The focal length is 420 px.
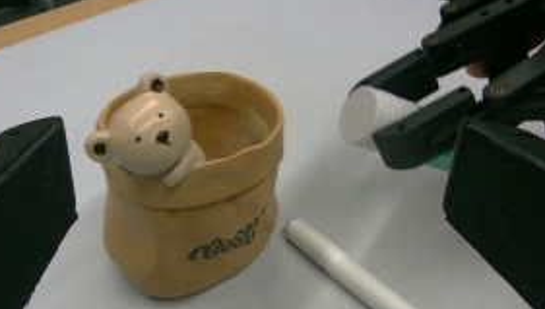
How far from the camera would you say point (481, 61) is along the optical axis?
219mm

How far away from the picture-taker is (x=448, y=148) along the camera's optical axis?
0.592 ft

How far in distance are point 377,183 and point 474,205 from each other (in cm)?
17.9

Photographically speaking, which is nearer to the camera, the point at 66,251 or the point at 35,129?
the point at 35,129

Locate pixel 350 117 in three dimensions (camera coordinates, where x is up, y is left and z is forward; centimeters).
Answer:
(1.7, -3.4, 19.4)

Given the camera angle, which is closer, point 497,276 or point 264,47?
point 497,276

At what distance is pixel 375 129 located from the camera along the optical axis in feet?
0.601

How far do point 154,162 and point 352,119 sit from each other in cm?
9.7

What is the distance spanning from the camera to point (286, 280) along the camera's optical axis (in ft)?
0.679

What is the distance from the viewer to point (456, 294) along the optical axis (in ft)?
0.689

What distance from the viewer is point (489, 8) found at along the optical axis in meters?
0.198

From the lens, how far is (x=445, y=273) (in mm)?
219

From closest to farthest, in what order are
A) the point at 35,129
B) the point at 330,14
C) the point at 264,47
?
the point at 35,129, the point at 264,47, the point at 330,14

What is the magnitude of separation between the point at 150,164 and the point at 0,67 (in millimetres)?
295

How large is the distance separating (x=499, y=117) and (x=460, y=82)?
21.9 centimetres

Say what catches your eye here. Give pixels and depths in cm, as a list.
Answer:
- tan sack-shaped ceramic bear pot (192, 201): 15.6 cm

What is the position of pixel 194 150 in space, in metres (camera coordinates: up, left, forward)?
(0.001, 0.028, 0.151)

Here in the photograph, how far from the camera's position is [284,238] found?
0.746ft
